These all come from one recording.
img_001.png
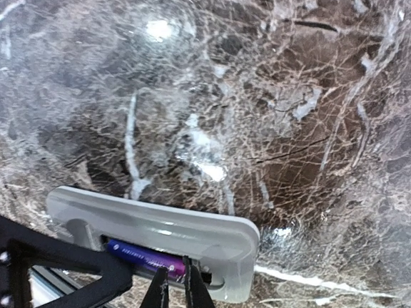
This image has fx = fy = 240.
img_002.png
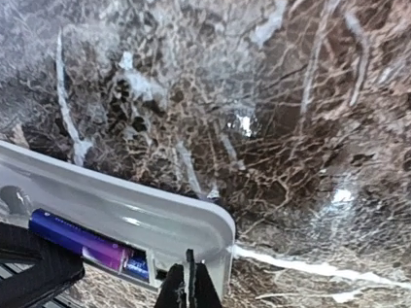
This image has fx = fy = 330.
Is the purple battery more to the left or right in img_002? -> left
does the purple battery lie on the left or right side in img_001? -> left
